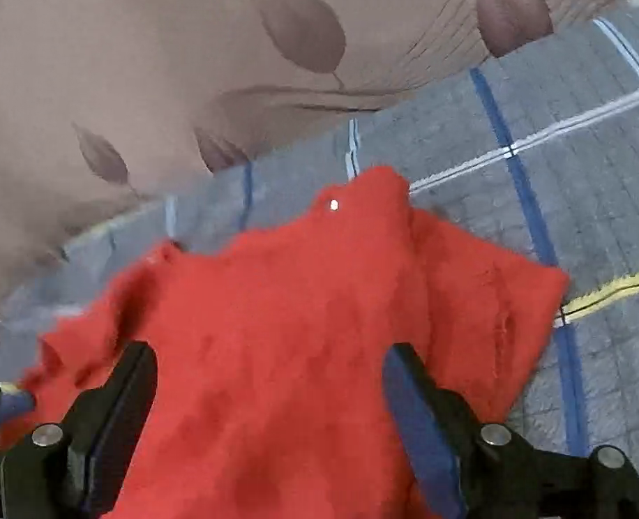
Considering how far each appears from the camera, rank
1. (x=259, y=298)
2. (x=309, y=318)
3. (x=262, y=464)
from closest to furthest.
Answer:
(x=262, y=464), (x=309, y=318), (x=259, y=298)

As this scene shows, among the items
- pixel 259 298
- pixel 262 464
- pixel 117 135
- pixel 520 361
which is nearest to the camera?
pixel 520 361

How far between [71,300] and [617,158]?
1.796ft

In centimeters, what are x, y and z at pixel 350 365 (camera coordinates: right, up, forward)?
(1.3, -4.3, 17.0)

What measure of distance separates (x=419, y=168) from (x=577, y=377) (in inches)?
6.43

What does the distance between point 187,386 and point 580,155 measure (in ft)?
0.802

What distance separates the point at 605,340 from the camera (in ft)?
0.454

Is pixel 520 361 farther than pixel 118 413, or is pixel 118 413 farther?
pixel 520 361

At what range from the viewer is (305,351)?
0.621 ft

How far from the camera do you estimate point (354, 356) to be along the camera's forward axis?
172mm

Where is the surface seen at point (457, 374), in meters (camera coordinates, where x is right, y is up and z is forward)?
(0.050, -0.041, 0.144)

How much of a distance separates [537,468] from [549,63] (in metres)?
0.257

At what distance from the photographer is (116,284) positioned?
0.373 m

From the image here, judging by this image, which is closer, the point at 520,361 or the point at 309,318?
the point at 520,361

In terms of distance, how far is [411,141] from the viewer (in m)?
0.275

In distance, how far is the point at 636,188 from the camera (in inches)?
6.45

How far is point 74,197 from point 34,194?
64 millimetres

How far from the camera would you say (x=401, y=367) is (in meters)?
0.105

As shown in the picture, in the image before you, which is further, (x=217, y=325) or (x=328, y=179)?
(x=328, y=179)

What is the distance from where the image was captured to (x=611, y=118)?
190mm

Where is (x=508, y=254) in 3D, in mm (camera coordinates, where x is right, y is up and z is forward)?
(85, 2, 179)

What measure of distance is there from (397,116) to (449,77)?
50 mm

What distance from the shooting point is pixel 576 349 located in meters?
0.145
